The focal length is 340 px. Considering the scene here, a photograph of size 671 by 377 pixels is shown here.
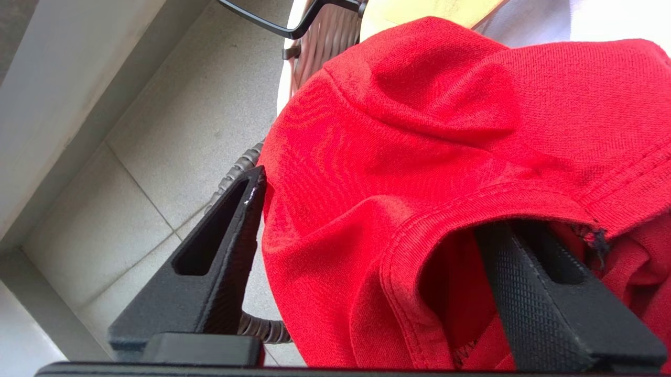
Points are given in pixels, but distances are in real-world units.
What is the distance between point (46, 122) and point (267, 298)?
489 millimetres

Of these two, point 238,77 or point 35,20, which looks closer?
point 35,20

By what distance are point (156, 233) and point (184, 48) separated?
1.338 ft

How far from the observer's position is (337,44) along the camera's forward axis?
180 mm

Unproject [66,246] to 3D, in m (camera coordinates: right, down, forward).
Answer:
(-0.713, 0.137, 0.897)

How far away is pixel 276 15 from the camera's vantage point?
0.503m

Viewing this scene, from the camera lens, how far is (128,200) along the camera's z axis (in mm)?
748

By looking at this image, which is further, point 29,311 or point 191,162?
point 29,311

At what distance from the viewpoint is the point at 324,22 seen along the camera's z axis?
16.9 centimetres

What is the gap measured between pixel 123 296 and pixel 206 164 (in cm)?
52.3

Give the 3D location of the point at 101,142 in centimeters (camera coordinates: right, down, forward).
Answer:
(-49.2, -11.3, 71.2)

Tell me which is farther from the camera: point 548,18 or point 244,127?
point 244,127

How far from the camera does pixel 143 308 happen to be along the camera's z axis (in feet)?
0.224

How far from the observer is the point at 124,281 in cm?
86.9

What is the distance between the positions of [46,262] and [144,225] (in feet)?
1.495

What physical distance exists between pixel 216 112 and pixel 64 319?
88.8 centimetres

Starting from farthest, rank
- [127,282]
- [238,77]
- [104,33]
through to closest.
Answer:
1. [127,282]
2. [238,77]
3. [104,33]

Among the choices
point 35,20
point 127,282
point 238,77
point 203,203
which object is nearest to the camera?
point 35,20

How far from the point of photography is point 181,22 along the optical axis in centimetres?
53.2

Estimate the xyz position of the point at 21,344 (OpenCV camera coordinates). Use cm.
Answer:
(-85.1, 40.3, 92.0)

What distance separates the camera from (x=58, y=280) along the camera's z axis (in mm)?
977

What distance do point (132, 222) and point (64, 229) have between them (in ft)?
0.852

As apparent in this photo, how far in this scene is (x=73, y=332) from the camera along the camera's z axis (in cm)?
100.6
